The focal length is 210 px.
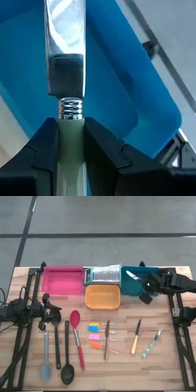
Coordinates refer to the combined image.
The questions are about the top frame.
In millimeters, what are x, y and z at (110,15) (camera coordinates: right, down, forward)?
(16, -113, 297)

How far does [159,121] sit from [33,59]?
0.206 m

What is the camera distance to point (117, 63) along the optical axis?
0.331 metres

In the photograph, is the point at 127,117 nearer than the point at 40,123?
No

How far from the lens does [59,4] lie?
0.094m

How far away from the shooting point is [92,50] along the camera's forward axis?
328mm

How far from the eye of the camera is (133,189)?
0.188 ft

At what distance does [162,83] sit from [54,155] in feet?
0.857

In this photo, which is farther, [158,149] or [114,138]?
[158,149]

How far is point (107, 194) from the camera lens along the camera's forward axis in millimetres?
74

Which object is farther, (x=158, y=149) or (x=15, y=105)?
(x=158, y=149)

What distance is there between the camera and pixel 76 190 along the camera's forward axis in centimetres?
9.7

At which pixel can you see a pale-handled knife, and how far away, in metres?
(64,62), 0.094 metres

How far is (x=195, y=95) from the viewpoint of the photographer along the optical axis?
181.8 centimetres

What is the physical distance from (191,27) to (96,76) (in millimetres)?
1856

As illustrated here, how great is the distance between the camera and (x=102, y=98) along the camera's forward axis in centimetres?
32.6

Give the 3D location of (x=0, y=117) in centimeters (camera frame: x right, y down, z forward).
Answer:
(-11.9, 2.4, 24.5)

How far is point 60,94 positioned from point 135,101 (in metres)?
0.263
